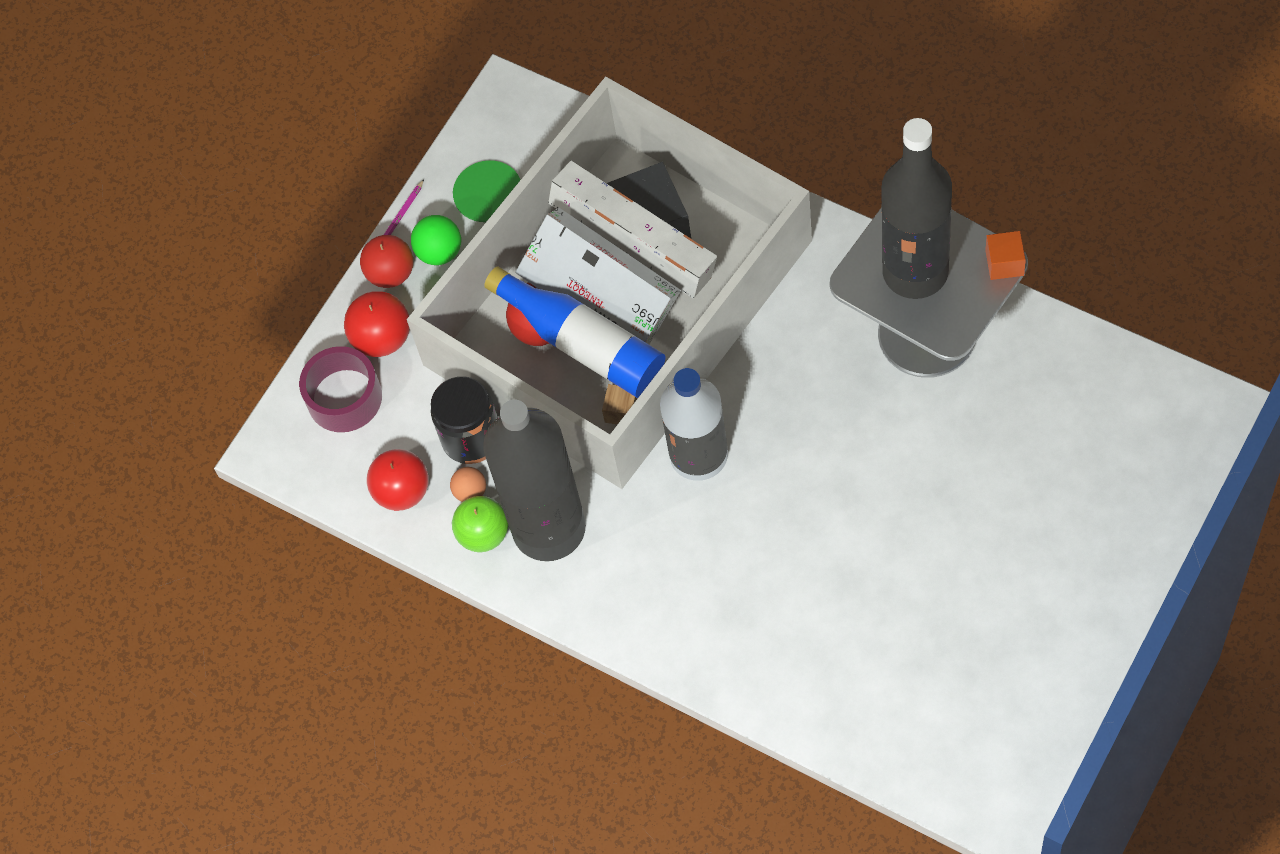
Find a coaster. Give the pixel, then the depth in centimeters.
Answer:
[483,189], 325.1 centimeters

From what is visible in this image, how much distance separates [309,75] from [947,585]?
6.144 feet

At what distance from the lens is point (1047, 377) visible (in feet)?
10.090

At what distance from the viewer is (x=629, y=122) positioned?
3.207 meters

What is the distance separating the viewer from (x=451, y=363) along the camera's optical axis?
10.099ft

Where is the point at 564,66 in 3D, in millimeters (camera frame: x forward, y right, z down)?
(4372, -127, -608)

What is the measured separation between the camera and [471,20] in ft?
14.530

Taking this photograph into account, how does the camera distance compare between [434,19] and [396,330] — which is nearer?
[396,330]

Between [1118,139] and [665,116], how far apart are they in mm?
1316

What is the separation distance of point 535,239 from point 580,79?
1.342 m

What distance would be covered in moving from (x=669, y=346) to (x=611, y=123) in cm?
30.5

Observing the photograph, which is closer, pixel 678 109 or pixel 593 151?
pixel 593 151

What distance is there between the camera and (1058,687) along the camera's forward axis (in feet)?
9.545

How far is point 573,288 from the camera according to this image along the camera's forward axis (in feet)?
10.065

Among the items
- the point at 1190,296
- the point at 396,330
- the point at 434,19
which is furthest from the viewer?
the point at 434,19

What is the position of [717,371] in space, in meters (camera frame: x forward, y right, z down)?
(3.117, 0.093, -0.067)

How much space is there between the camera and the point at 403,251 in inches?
124.71

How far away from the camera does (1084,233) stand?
4148mm

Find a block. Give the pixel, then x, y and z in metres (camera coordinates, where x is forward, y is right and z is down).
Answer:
[616,404], at (3.068, -0.028, -0.027)
